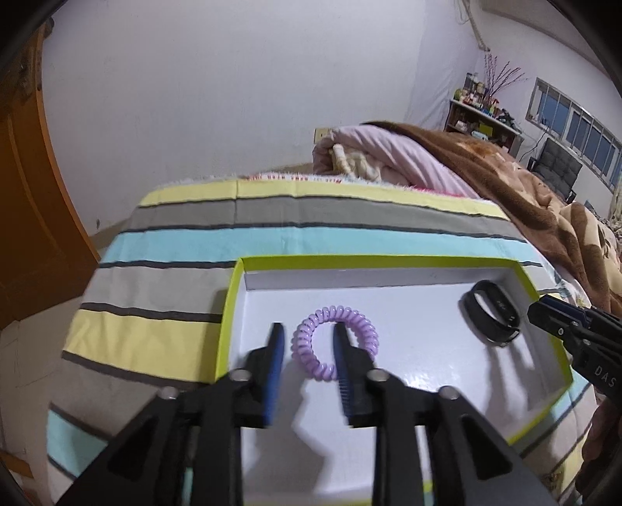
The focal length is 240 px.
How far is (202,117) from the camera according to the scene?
822 millimetres

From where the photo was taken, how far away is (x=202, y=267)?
0.189 m

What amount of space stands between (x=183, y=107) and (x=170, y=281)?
973mm

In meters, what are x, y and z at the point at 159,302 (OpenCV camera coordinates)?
(-0.115, 0.027, 0.161)

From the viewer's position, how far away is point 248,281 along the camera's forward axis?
0.170m

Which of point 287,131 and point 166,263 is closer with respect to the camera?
point 166,263

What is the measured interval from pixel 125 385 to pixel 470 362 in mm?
250

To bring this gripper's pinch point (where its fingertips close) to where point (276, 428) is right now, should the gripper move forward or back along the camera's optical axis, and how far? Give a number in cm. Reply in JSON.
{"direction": "back", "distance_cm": 1.8}

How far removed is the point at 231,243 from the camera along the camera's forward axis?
0.213 m

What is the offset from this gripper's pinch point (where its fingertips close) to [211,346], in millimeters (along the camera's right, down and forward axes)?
(-63, 18, 14)

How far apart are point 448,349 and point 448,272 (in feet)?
0.228

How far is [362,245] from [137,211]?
273 mm

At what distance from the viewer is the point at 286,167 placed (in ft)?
4.094

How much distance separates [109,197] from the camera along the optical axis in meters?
0.789

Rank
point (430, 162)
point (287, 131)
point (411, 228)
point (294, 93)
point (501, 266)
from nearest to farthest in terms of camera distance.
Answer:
1. point (501, 266)
2. point (411, 228)
3. point (430, 162)
4. point (294, 93)
5. point (287, 131)

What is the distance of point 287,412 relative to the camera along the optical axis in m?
0.120

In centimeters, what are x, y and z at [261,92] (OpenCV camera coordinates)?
(-21.1, -80.4, 86.9)

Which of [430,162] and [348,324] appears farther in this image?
[430,162]

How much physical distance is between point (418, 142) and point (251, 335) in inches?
23.10

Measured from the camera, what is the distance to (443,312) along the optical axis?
17.4 cm

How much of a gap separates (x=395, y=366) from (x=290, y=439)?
8.2 cm

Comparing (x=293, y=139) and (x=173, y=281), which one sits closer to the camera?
(x=173, y=281)

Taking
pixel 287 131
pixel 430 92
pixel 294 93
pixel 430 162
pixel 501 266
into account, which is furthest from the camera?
pixel 430 92

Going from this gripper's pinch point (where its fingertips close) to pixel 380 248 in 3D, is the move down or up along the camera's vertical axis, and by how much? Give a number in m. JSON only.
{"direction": "up", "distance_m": 0.053}

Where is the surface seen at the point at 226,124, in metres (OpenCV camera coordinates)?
(-0.368, -0.650, 0.904)

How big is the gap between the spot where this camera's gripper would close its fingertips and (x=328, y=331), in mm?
32

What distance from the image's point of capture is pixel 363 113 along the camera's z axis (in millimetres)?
1230
